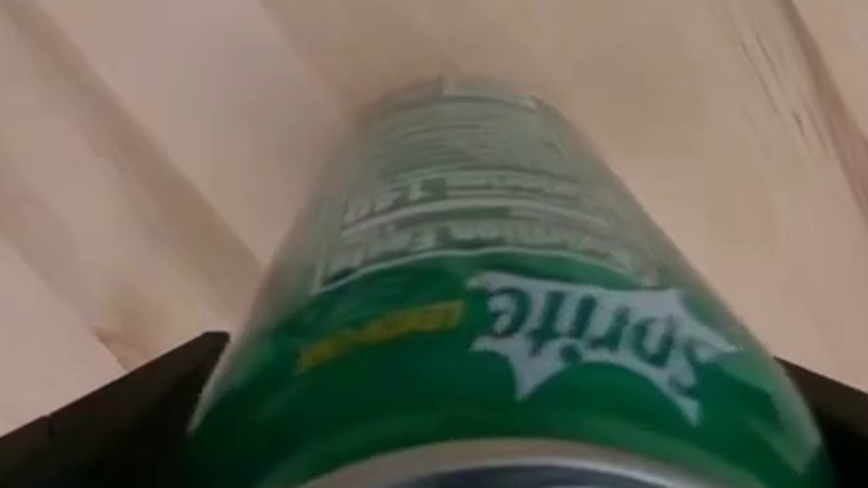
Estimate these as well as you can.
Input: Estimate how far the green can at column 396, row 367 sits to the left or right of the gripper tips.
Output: Left: 0.4 in.
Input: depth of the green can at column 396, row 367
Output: Around 2.4 in.
